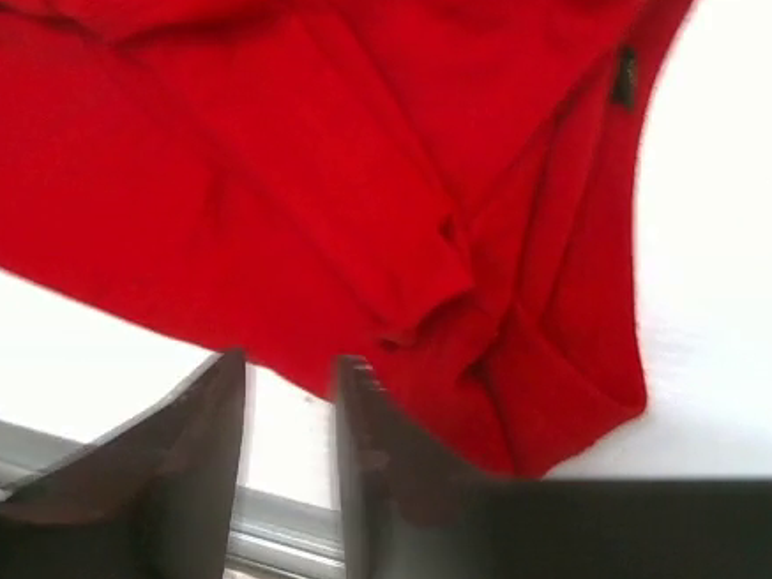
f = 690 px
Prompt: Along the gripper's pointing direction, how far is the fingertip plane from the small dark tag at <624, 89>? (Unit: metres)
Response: 0.091 metres

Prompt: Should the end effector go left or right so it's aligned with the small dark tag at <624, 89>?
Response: right

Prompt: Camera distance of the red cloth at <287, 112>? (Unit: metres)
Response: 0.229 metres

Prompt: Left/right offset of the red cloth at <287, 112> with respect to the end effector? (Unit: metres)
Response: left: 0.004 metres

